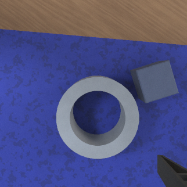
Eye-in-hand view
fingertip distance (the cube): 185 millimetres
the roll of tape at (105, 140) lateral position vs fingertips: right 28 millimetres
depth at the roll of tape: 301 millimetres
